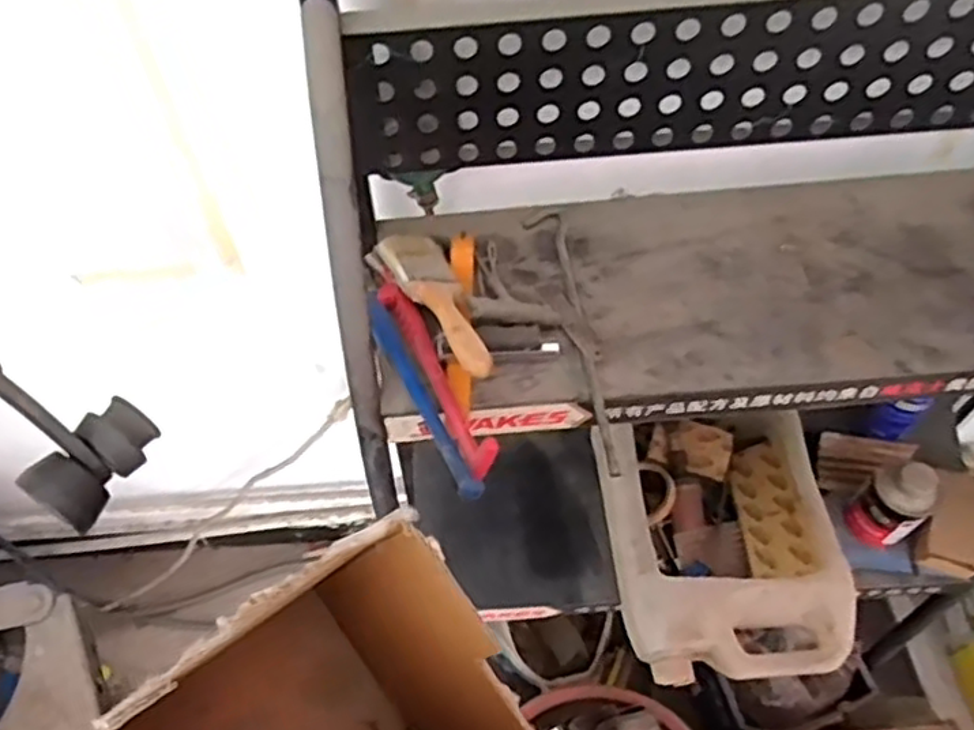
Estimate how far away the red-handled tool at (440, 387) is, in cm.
63.8
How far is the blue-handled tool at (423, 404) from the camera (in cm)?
63.4
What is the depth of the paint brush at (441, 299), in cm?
65.2
